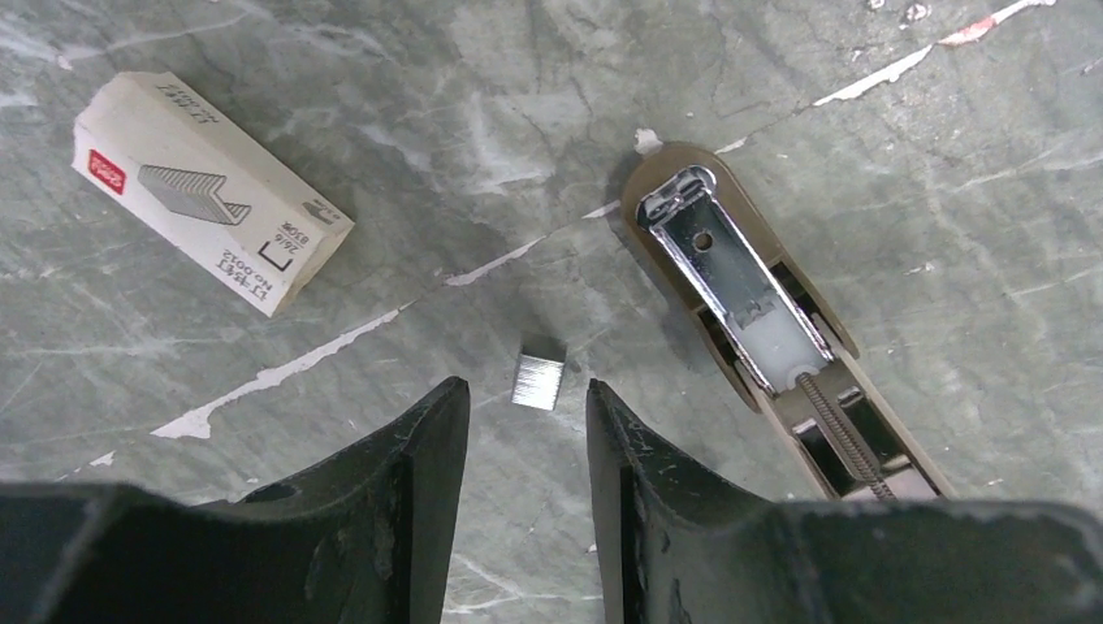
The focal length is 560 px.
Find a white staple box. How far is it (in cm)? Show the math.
Pixel: (210, 189)
Opposite edges: (164, 236), (246, 134)
Apparent span = sqrt((246 - 164)^2 + (236 - 134)^2) = 131 px
Physical span: about 3.1 cm
Depth = focal length * physical span / apparent span = 560 * 3.1 / 131 = 13.3 cm
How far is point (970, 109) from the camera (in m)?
0.124
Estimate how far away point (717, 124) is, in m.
0.129
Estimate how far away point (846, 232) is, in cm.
13.7
